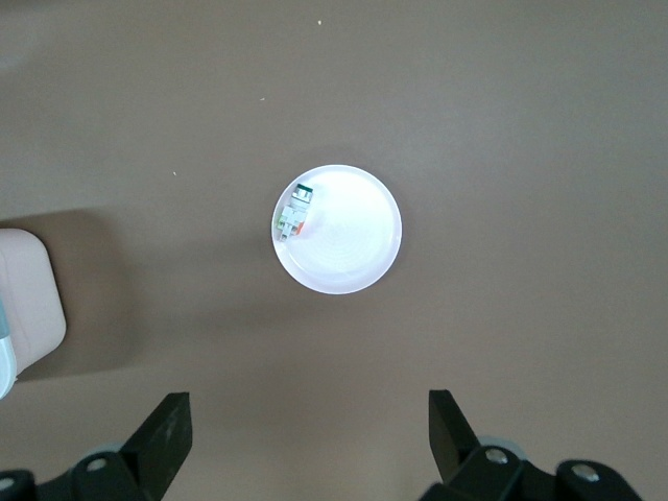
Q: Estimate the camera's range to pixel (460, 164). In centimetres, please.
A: Approximately 56.7 centimeters
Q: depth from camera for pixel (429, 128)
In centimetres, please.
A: Approximately 56.2 centimeters
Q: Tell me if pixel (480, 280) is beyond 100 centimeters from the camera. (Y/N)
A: N
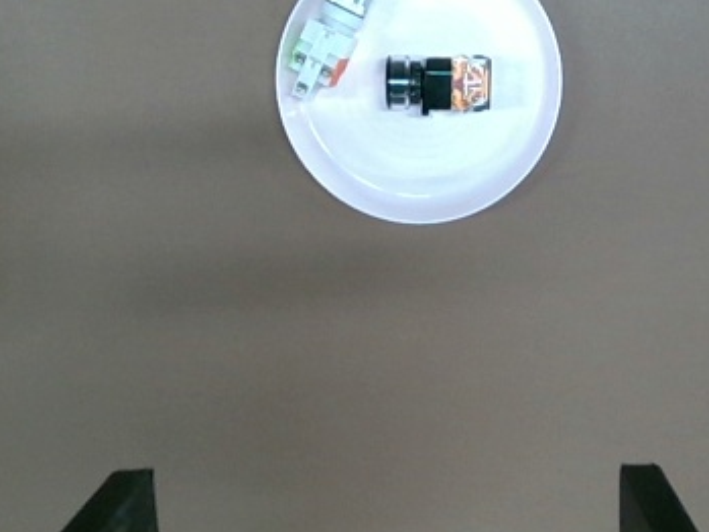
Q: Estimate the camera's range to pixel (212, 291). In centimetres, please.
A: Approximately 57.4 centimeters
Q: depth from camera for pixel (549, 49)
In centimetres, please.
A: Approximately 48.4 centimeters
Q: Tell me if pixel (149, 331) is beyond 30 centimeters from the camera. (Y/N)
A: Y
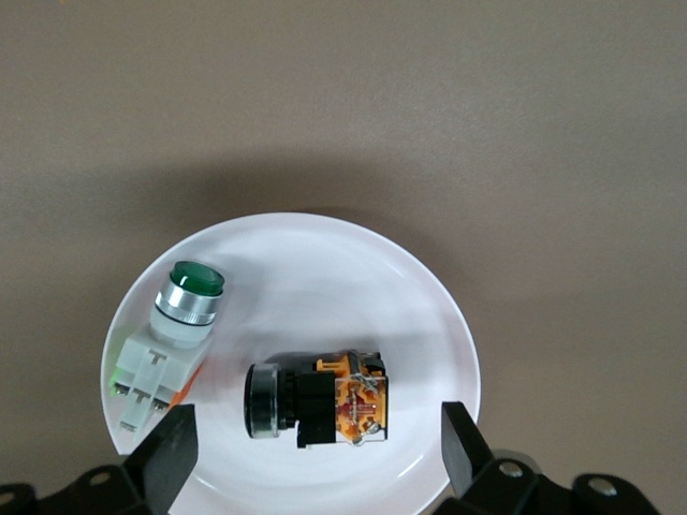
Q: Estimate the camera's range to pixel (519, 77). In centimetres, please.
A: Approximately 18.9 centimeters
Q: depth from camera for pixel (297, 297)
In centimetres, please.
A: Approximately 20.7 centimeters
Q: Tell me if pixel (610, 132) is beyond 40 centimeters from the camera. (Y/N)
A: N
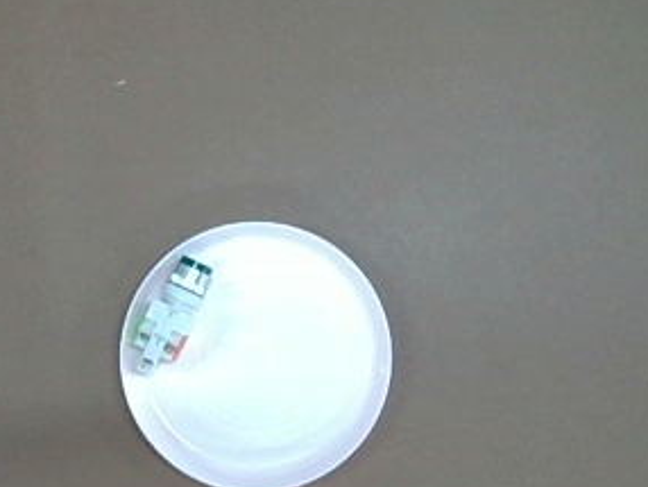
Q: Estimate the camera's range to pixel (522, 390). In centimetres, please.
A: Approximately 61.9 centimeters
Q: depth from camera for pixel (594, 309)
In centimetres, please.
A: Approximately 62.7 centimeters
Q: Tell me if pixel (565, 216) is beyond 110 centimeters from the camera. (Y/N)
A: N
